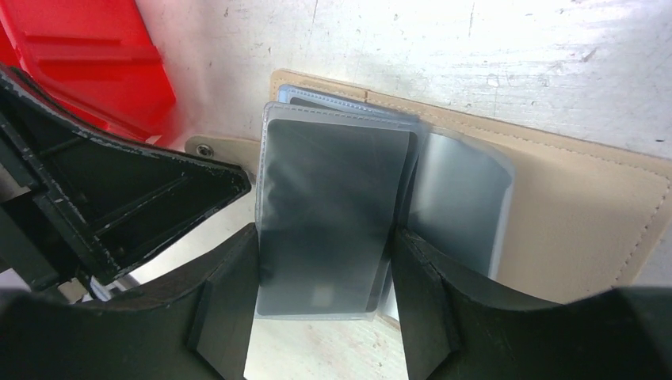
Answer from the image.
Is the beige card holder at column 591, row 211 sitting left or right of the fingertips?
right
